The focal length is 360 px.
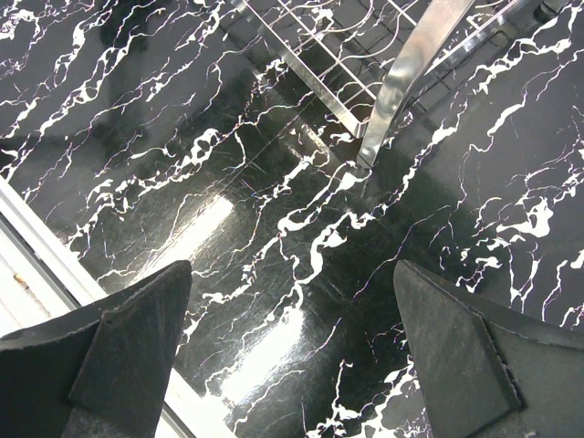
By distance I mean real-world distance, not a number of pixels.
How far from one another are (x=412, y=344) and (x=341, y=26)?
0.382m

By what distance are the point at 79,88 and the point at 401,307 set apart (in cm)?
44.5

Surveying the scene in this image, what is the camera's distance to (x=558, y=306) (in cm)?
33.0

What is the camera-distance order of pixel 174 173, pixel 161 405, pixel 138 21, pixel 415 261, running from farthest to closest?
pixel 138 21 > pixel 174 173 > pixel 415 261 > pixel 161 405

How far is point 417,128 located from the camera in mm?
372

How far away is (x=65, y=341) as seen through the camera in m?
0.070

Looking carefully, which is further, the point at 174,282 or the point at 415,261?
the point at 415,261

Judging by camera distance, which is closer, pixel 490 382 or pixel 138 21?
pixel 490 382

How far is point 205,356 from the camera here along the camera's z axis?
13.69 inches

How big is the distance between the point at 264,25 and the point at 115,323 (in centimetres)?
39.6

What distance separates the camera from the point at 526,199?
35.0cm

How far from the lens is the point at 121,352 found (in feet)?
0.295

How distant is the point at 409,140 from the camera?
37.0 centimetres

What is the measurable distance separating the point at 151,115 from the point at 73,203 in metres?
0.130

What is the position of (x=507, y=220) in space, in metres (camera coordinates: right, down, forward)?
(0.208, -0.003, 0.348)

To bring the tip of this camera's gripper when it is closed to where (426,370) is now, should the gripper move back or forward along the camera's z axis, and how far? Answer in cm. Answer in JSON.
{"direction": "back", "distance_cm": 3.6}

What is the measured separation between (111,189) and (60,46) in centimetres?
19.9

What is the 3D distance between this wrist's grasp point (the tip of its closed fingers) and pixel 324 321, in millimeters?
212

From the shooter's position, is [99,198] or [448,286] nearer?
[448,286]

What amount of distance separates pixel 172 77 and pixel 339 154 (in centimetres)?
21.3

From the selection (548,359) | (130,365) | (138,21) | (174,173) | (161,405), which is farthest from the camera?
(138,21)

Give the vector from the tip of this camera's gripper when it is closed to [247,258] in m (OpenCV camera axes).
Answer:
(-0.047, 0.017, 0.213)

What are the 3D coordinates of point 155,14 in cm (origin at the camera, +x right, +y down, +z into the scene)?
(-16.8, -25.0, 42.4)

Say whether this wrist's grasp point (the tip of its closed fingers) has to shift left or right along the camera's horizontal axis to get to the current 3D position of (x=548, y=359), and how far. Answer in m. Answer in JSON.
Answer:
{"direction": "right", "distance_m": 0.044}

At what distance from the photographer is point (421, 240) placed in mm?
351

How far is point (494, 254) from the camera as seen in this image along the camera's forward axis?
343 mm

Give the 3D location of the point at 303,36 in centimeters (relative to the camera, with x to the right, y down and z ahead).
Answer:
(0.9, -21.1, 40.2)
